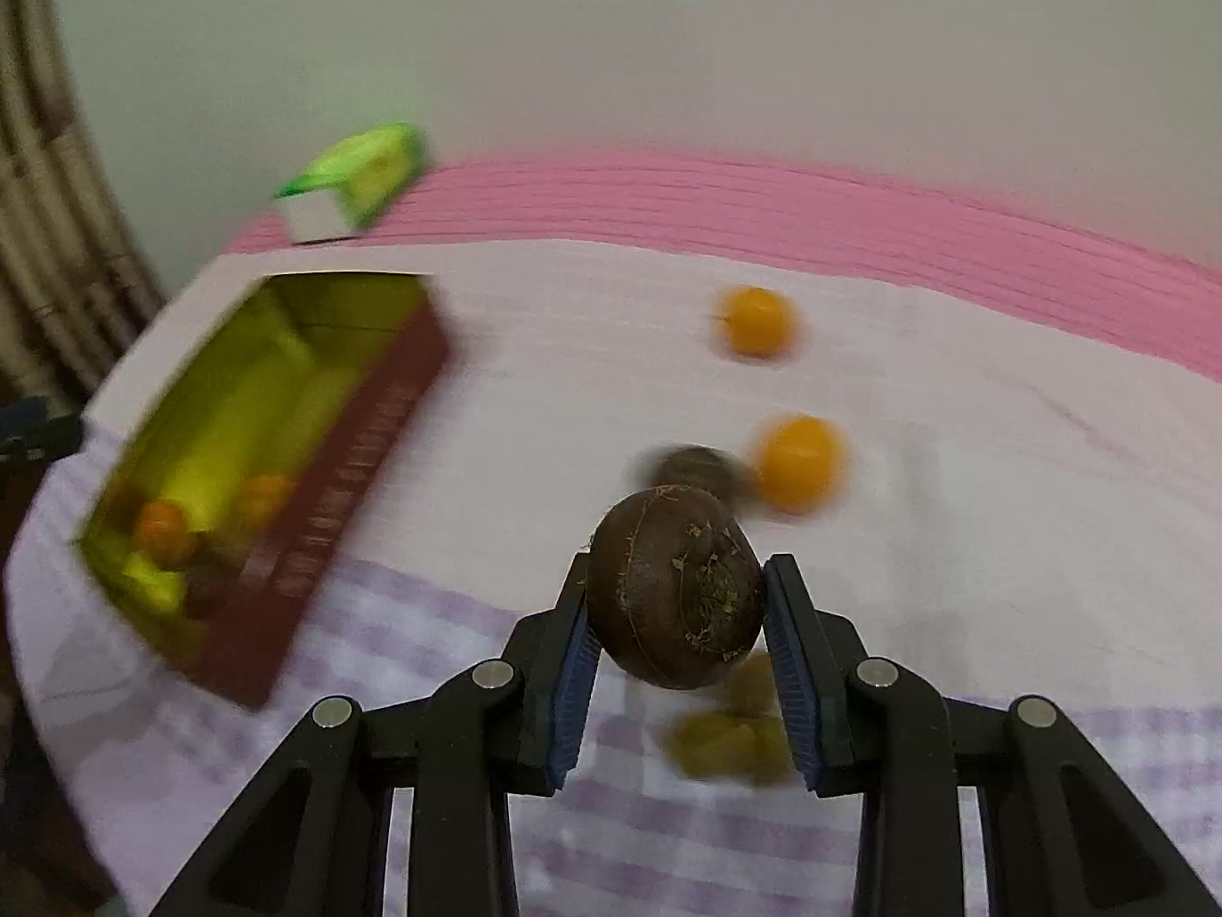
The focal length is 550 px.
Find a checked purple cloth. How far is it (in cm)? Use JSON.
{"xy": [650, 872], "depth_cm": 13.9}
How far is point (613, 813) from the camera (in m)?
0.152
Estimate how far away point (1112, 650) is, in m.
0.169
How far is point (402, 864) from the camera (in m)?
0.133
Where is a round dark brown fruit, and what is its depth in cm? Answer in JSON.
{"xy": [675, 574], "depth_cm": 10.1}
